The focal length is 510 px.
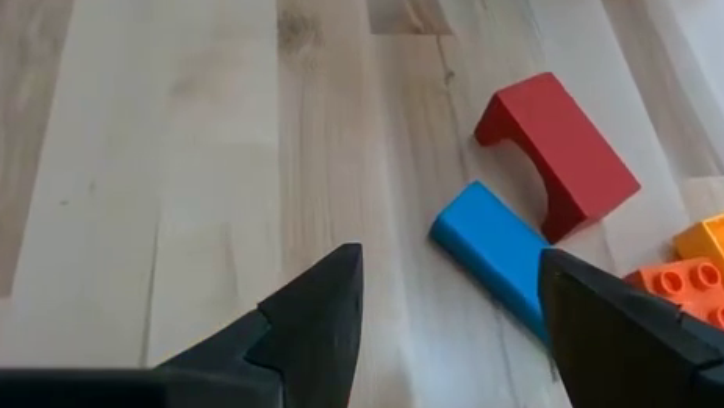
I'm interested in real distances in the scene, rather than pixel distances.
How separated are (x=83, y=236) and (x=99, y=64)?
0.252 ft

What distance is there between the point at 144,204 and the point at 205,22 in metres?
0.09

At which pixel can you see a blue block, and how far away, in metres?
[491,257], 0.180 metres

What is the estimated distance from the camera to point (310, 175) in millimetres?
204

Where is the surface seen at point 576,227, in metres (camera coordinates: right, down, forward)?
(0.079, 0.009, 0.182)

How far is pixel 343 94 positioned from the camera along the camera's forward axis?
22.3cm

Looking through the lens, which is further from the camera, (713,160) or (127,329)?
(713,160)

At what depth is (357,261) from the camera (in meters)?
0.10

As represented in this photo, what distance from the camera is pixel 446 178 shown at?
8.23 inches

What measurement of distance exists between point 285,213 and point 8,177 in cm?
9.9

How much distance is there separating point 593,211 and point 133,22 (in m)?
0.21

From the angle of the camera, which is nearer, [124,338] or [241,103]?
[124,338]

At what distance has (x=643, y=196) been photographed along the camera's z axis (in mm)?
214

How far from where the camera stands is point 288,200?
0.20 meters

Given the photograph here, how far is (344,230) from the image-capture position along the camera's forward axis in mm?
196

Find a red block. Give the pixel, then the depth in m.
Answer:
(557, 152), 0.185 m

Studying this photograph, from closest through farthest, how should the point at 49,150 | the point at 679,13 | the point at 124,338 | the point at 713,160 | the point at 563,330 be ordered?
the point at 563,330, the point at 124,338, the point at 49,150, the point at 713,160, the point at 679,13

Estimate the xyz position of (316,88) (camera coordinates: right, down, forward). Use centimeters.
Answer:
(-1.9, -5.1, 22.3)

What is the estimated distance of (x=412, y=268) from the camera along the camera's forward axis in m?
0.19
